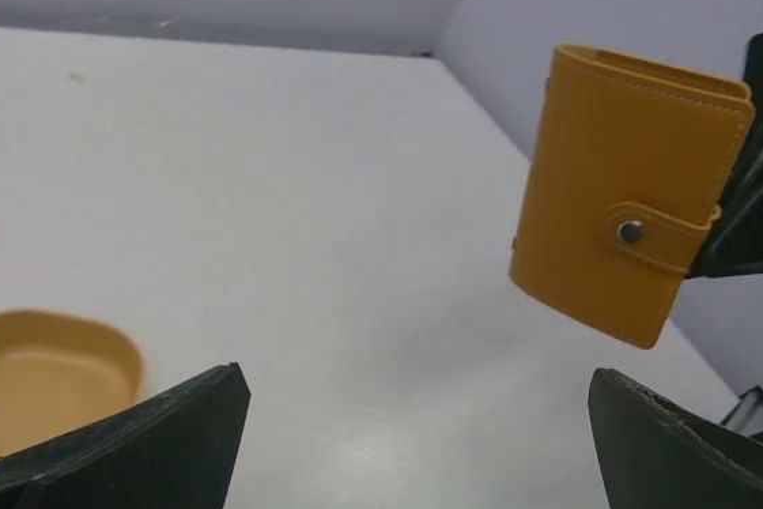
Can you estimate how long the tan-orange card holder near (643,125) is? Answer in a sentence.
The overall length of the tan-orange card holder near (643,125) works out to 10.3 centimeters.
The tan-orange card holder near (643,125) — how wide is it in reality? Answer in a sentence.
To grasp the tan-orange card holder near (643,125), the gripper must open about 7.2 centimeters.
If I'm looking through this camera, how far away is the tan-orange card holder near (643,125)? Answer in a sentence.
From the viewpoint of this photo, the tan-orange card holder near (643,125) is 20.6 centimeters away.
